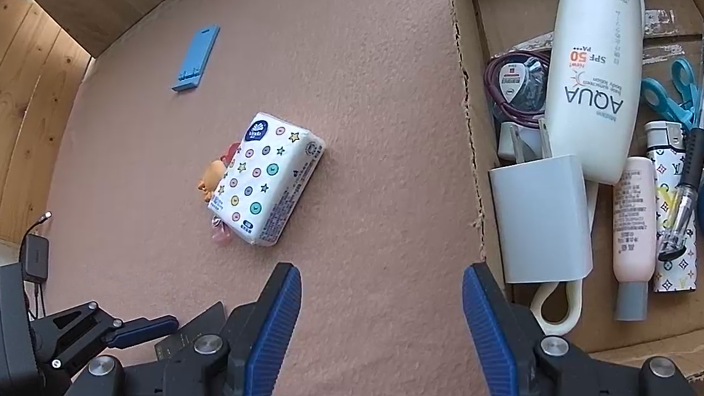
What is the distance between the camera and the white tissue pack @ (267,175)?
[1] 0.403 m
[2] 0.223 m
2
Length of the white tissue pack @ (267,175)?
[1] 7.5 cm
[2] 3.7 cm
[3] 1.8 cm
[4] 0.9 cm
1
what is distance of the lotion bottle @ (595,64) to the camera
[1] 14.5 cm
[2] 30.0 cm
1
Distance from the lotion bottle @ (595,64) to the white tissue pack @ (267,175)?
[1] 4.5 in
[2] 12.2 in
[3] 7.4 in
3
